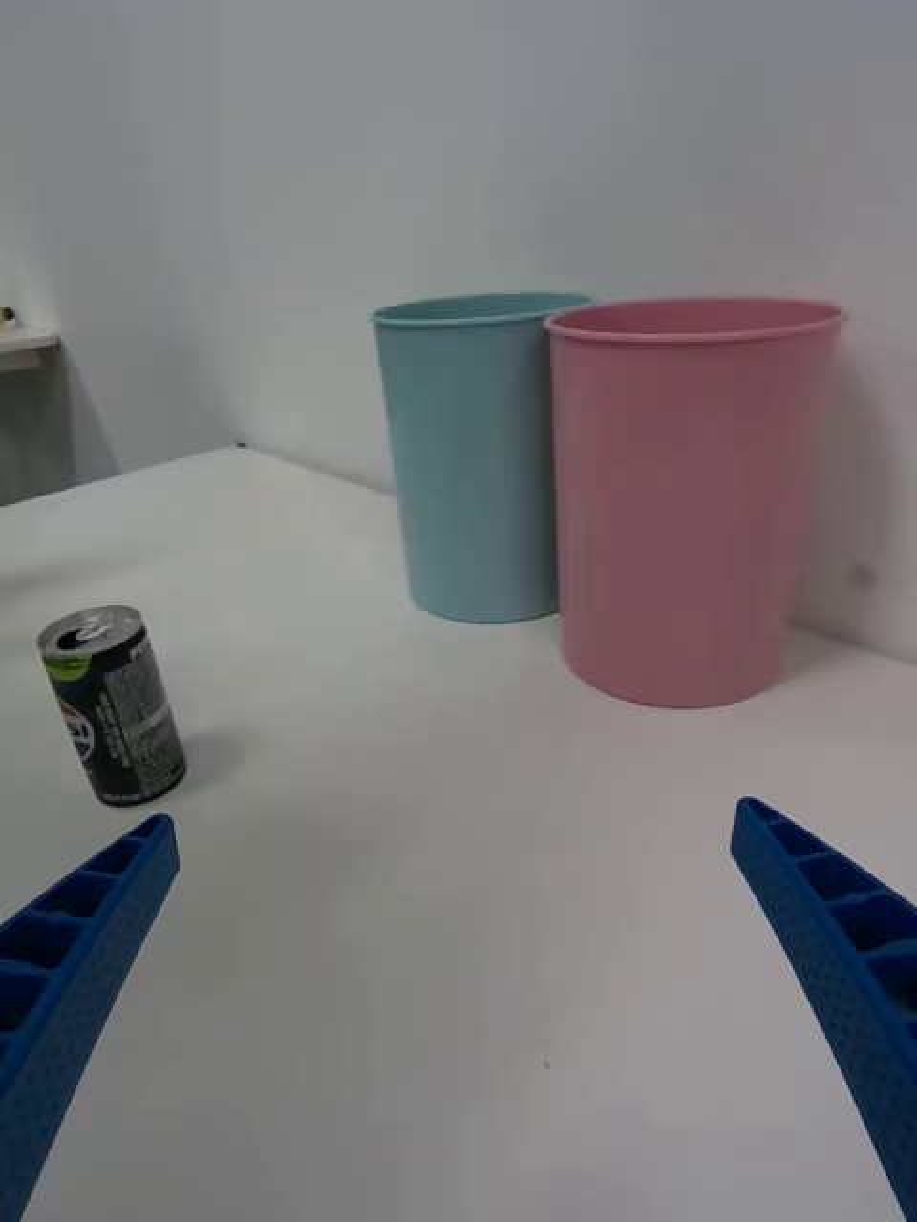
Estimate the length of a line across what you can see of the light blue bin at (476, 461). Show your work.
Real size ~ 26.7 cm
Opposite edges: (482, 294), (482, 623)
Size in pixels = 623 - 294 = 329 px
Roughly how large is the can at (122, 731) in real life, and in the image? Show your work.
Real size ~ 11.2 cm
Opposite edges: (82, 610), (146, 802)
Size in pixels = sqrt((146 - 82)**2 + (802 - 610)**2) = 202 px
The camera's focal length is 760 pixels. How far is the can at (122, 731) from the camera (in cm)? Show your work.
Distance from the camera = focal length * real size / size in pixels = 760 * 11.2 / 202 = 42.1 cm
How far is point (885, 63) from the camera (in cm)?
39.6
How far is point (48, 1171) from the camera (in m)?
0.257
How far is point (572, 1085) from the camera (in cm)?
27.1
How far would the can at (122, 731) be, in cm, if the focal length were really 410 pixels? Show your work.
Distance from the camera = focal length * real size / size in pixels = 410 * 11.2 / 202 = 22.7 cm
